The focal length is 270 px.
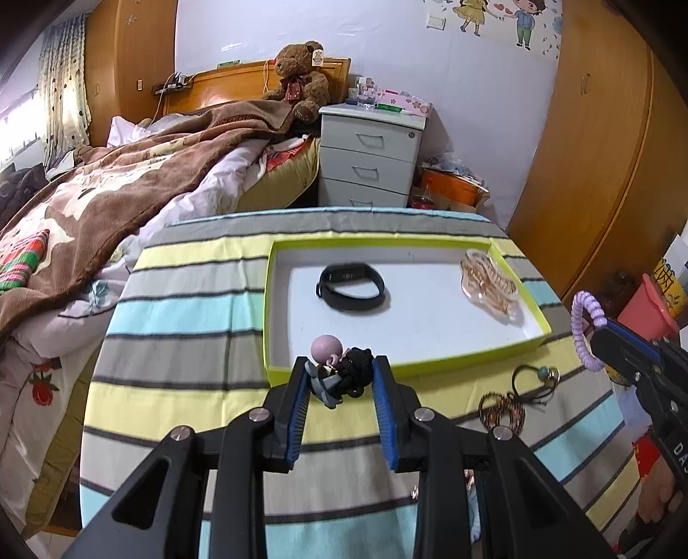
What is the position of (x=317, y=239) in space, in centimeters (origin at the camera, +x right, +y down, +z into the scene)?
(-2.3, -5.9, 27.5)

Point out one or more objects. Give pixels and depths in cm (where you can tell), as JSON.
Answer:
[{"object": "striped cloth", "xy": [180, 318], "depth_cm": 22.5}, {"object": "wooden wardrobe", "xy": [593, 150]}, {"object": "teal bead", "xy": [544, 373], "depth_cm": 20.2}, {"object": "bed", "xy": [107, 194]}, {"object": "pink ball", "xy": [327, 347], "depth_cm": 12.1}, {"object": "grey nightstand", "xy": [370, 150], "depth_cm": 89.7}]

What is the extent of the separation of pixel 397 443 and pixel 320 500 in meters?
0.119

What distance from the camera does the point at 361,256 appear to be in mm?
294

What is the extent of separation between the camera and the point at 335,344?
0.123m

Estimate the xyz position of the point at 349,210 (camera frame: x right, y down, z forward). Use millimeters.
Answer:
(15, -128, 383)

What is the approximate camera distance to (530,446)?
0.525 feet

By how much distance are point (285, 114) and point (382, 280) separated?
1.039 meters

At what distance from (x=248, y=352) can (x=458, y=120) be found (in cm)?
142.9

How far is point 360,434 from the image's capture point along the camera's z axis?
0.173 metres

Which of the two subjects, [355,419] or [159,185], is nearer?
[355,419]

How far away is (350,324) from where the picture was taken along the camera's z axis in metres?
0.238

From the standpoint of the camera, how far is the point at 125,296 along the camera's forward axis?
0.772 ft

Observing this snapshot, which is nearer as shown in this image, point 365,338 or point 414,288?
point 365,338

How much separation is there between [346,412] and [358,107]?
45.11 inches

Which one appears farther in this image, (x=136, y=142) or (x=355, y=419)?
(x=136, y=142)

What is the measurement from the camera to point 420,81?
959 mm

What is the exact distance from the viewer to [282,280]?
0.881 ft
